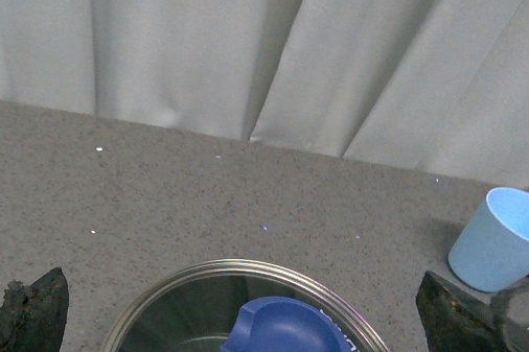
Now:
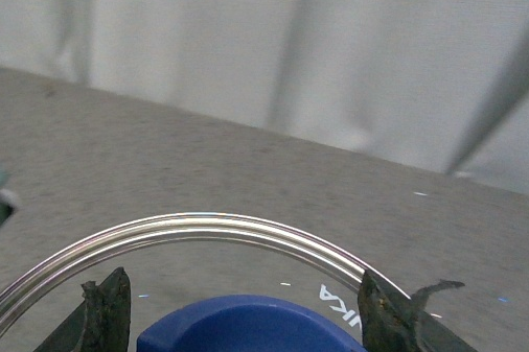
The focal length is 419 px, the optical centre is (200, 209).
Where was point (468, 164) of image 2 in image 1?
[254, 130]
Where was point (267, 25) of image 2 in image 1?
[71, 27]
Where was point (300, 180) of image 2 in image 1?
[118, 154]
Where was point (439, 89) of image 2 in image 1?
[215, 72]
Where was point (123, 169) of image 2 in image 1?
out of view
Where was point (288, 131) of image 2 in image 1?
[114, 114]
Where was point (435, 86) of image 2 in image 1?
[212, 70]
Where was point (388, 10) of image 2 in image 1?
[163, 12]
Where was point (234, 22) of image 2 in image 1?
[44, 26]
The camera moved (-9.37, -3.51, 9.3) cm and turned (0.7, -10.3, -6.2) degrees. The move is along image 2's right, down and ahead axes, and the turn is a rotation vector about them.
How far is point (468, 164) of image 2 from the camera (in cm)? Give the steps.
Same point in image 1: (254, 130)
Lens distortion: small
With the camera's turn undone = (254, 130) rotated by (-0.7, 10.3, 6.2) degrees = (341, 143)
Parallax in x = 341 - 468 = -127 px
Pixels from centre = 341 - 200 = 141 px
Depth = (focal length * move right - pixels from centre * move ahead) / parallax = (419 * (-9.37) - 141 * 9.3) / (-127) = (-3926.03 - 1311.3) / (-127) = -5237.33 / (-127) = 41.2 cm
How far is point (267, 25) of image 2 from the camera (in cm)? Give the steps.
Same point in image 1: (71, 27)
Lens distortion: small
With the camera's turn undone = (71, 27) rotated by (-0.7, 10.3, 6.2) degrees = (169, 31)
Parallax in x = 169 - 267 = -98 px
Pixels from centre = 169 - 200 = -31 px
Depth = (focal length * move right - pixels from centre * move ahead) / parallax = (419 * (-9.37) - (-31) * 9.3) / (-98) = (-3926.03 - (-288.3)) / (-98) = -3637.73 / (-98) = 37.1 cm
